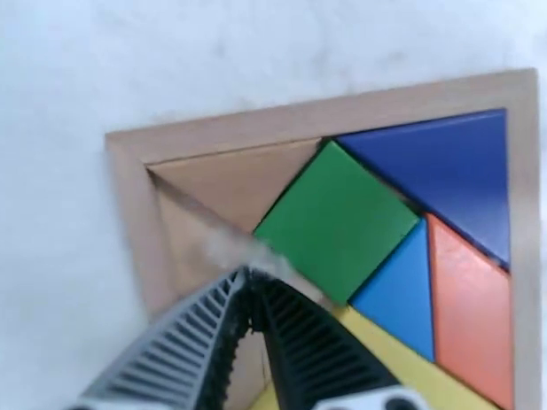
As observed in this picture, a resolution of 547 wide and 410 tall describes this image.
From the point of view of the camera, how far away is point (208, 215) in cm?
11.0

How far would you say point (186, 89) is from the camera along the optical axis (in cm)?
10.4

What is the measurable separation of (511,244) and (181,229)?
91 millimetres

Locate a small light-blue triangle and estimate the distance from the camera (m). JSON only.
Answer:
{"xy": [399, 293], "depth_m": 0.114}

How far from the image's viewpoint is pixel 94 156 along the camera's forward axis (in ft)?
0.351

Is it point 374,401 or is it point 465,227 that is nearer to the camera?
point 374,401

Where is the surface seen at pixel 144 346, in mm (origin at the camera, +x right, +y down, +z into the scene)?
(-29, 32, 90)

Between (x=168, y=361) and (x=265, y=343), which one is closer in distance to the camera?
(x=168, y=361)

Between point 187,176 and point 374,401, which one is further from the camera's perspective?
point 187,176

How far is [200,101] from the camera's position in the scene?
0.343 feet

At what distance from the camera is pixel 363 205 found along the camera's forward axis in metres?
0.107

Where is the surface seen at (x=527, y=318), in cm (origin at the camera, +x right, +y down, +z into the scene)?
(7.5, 3.3, 12.0)

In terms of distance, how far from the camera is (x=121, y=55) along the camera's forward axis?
0.101 meters

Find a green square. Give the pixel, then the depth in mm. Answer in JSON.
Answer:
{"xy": [337, 222], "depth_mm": 108}

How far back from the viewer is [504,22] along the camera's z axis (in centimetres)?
10.3

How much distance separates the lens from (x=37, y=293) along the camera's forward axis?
116mm

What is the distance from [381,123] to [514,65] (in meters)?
0.038

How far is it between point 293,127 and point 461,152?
0.144 feet

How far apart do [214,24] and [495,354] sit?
122mm

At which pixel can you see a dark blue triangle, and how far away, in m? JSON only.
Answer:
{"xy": [443, 163], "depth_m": 0.105}
